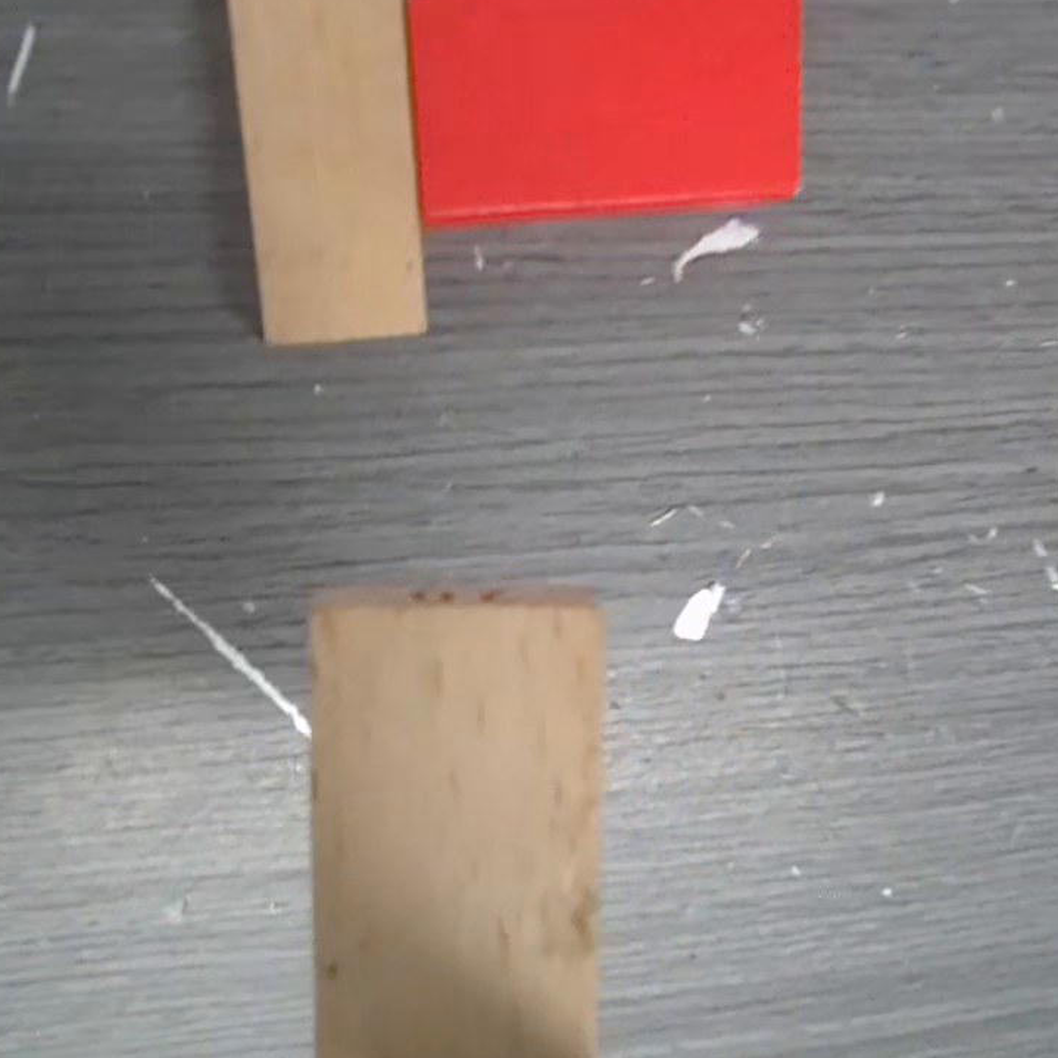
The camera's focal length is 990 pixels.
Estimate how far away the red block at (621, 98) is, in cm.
15.4
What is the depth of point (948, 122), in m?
0.172
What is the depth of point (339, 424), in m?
0.164
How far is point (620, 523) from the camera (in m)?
0.176
